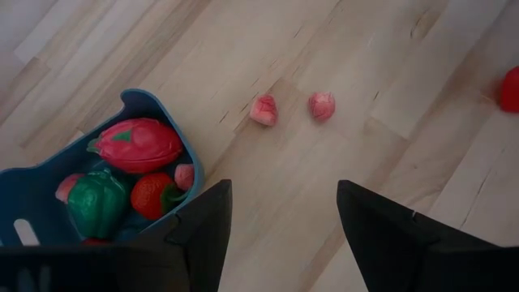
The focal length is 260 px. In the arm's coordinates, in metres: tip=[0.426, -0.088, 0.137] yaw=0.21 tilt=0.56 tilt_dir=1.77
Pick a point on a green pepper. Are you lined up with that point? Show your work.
Green pepper: at (100, 195)
Going straight down, the gripper lands at: (271, 200)
Error right in the image: about -0.143 m
Error up in the image: about 0.003 m
Image right, in the arm's axes = (cos(yaw), sin(yaw)) = (cos(0.21), sin(0.21)) = (0.978, 0.208)
Image up, in the arm's axes = (-sin(yaw), cos(yaw)) = (-0.208, 0.978)
Move = error right * image right + error up * image up = -0.143 * (0.978, 0.208) + 0.003 * (-0.208, 0.978) = (-0.140, -0.027) m
New position = tip + move = (0.426, -0.088) + (-0.140, -0.027) = (0.286, -0.115) m
Distance to move = sqrt((-0.140)^2 + (-0.027)^2) = 0.143 m
Lined up (within 0.02 m)? 0.143 >= 0.02, so no
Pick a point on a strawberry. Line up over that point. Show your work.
Strawberry: at (156, 198)
Going straight down, the gripper lands at: (271, 200)
Error right in the image: about -0.097 m
Error up in the image: about 0.001 m
Image right, in the arm's axes = (cos(yaw), sin(yaw)) = (cos(0.21), sin(0.21)) = (0.978, 0.208)
Image up, in the arm's axes = (-sin(yaw), cos(yaw)) = (-0.208, 0.978)
Move = error right * image right + error up * image up = -0.097 * (0.978, 0.208) + 0.001 * (-0.208, 0.978) = (-0.095, -0.019) m
New position = tip + move = (0.426, -0.088) + (-0.095, -0.019) = (0.331, -0.107) m
Distance to move = sqrt((-0.095)^2 + (-0.019)^2) = 0.097 m
Lined up before the move (within 0.02 m)? 0.097 >= 0.02, so no
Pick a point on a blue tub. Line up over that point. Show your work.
Blue tub: at (29, 203)
Going straight down, the gripper lands at: (271, 200)
Error right in the image: about -0.208 m
Error up in the image: about -0.004 m
Image right, in the arm's axes = (cos(yaw), sin(yaw)) = (cos(0.21), sin(0.21)) = (0.978, 0.208)
Image up, in the arm's axes = (-sin(yaw), cos(yaw)) = (-0.208, 0.978)
Move = error right * image right + error up * image up = -0.208 * (0.978, 0.208) + (-0.004) * (-0.208, 0.978) = (-0.203, -0.047) m
New position = tip + move = (0.426, -0.088) + (-0.203, -0.047) = (0.223, -0.135) m
Distance to move = sqrt((-0.203)^2 + (-0.047)^2) = 0.208 m
Lined up before the move (within 0.02 m)? 0.208 >= 0.02, so no
